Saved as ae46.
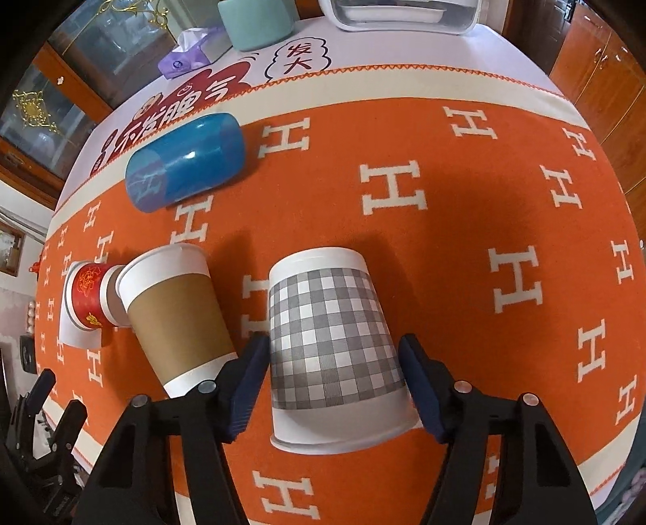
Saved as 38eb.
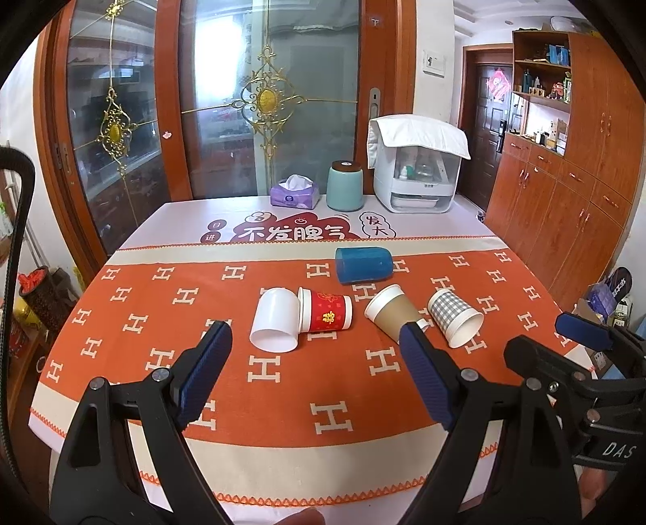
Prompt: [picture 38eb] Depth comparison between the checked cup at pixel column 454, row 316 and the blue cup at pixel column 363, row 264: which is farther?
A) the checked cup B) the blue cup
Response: B) the blue cup

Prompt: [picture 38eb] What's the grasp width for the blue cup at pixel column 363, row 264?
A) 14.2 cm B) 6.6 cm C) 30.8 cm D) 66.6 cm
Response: B) 6.6 cm

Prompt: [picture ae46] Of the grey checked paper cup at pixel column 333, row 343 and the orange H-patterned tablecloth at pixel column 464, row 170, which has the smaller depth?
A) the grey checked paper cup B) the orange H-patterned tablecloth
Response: A) the grey checked paper cup

